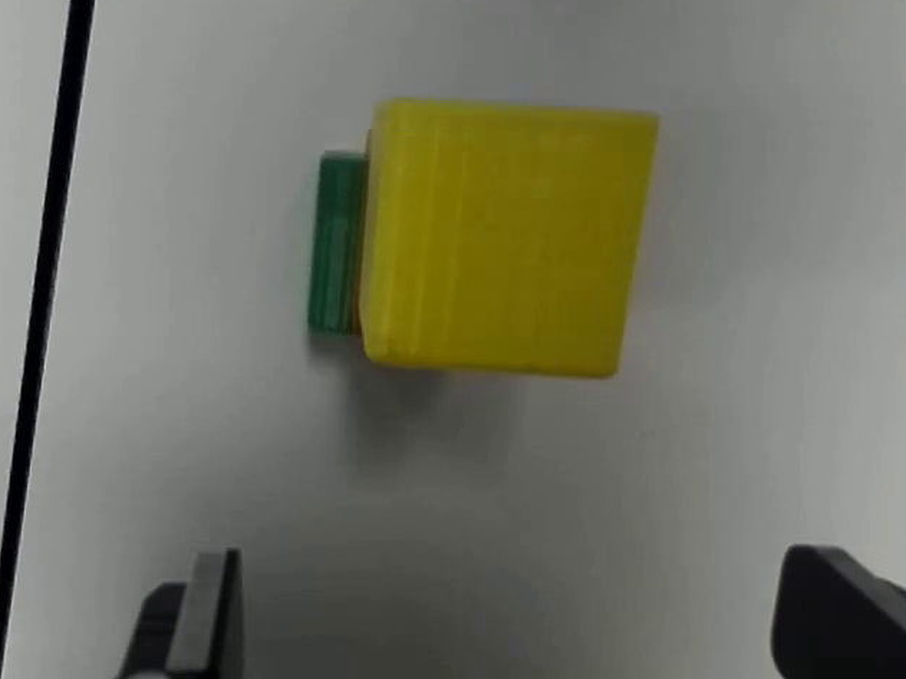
the yellow block aperture needed ... 5.0 cm
camera range to the yellow block ... 18.1 cm
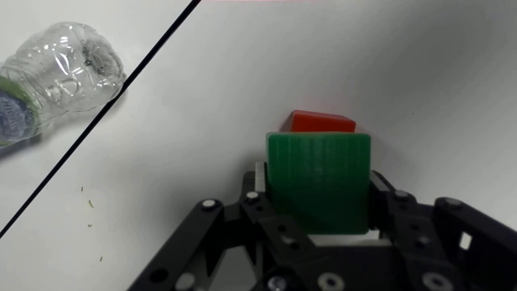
the green cube located at column 318, row 194 aperture needed ... 5.1 cm
camera range to the red cube located at column 323, row 122 ... 22.2 cm
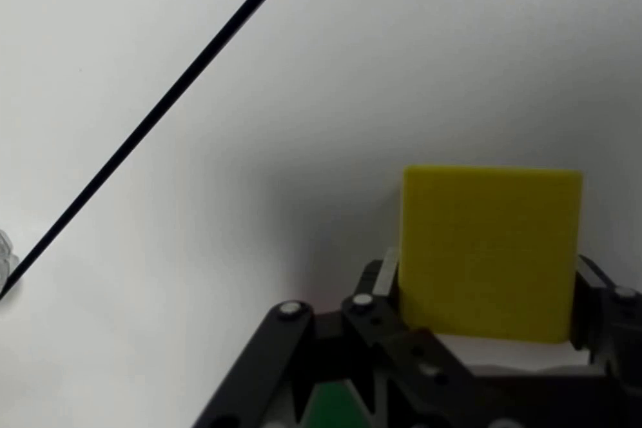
the yellow cube aperture needed ... 5.4 cm
camera range to the yellow cube ... 13.6 cm
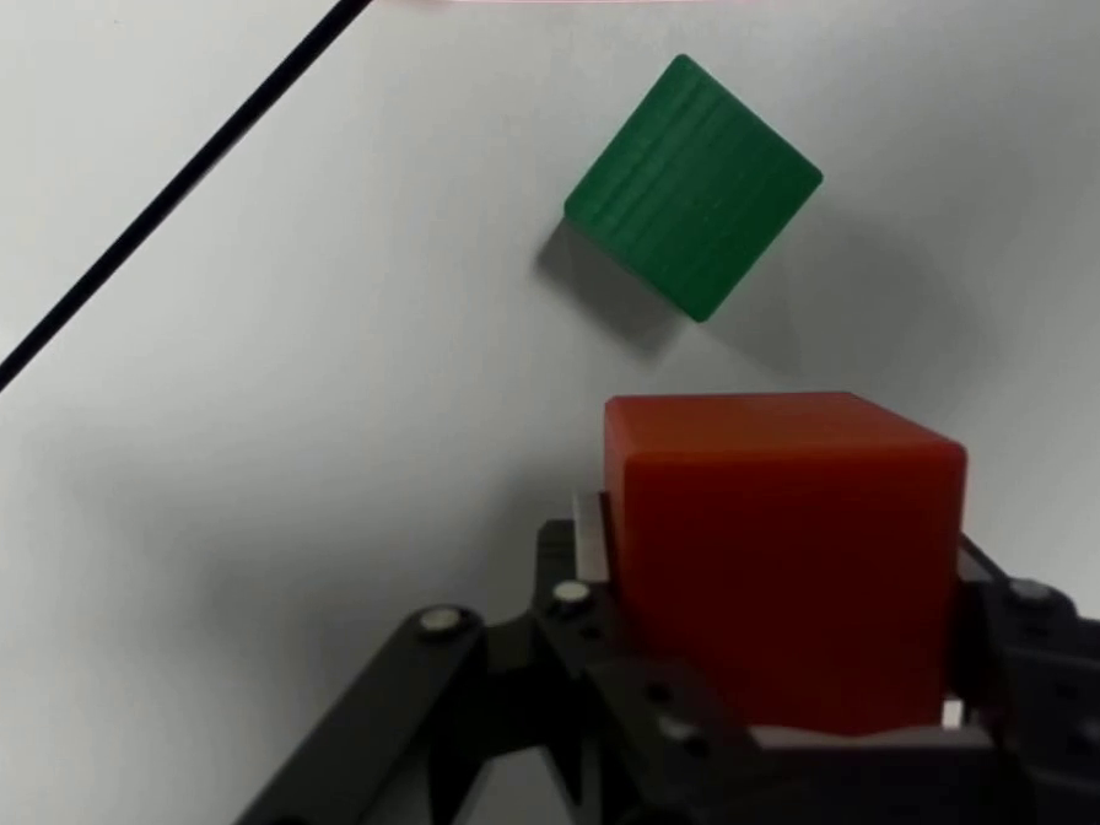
camera range to the green cube located at column 695, row 188 ... 21.8 cm
